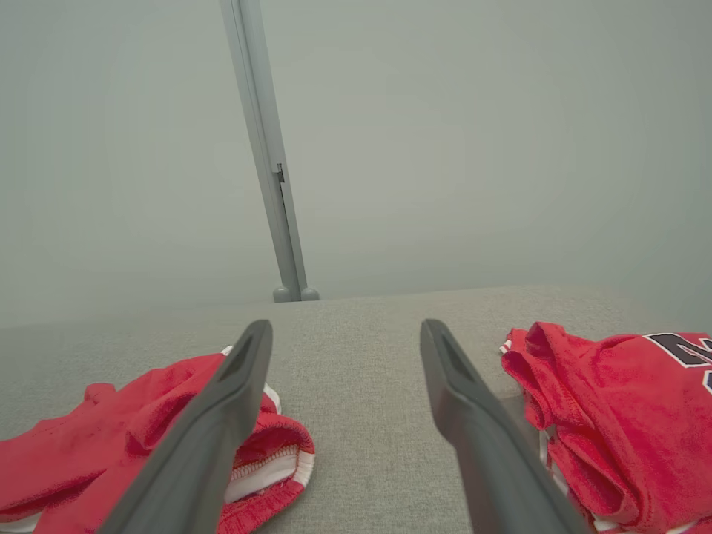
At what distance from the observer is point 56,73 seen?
0.650 m

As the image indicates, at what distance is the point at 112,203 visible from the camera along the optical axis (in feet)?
2.453

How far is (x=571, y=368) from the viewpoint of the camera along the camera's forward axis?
253 millimetres

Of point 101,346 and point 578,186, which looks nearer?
point 101,346

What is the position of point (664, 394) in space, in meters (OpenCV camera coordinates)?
(0.208, 0.086, 0.245)

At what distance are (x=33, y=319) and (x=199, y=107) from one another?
2.357 feet

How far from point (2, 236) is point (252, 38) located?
728mm

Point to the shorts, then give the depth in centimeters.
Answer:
[87,452], 22.6 centimeters

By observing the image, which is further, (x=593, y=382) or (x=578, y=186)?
(x=578, y=186)

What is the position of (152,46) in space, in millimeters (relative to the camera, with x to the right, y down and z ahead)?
(-354, -382, 633)

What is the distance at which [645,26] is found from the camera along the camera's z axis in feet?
1.939

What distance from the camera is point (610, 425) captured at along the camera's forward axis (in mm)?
216

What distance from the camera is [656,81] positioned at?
2.033 ft

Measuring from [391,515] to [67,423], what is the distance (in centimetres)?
24.6

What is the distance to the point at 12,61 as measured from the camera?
64.1 centimetres

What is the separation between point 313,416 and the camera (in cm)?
28.9

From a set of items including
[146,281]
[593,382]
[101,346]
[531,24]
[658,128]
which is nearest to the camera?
[593,382]

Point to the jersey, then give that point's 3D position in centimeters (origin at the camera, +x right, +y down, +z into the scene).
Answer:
(650, 415), at (18.7, 9.4, 22.9)

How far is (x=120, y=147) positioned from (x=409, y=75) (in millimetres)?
559
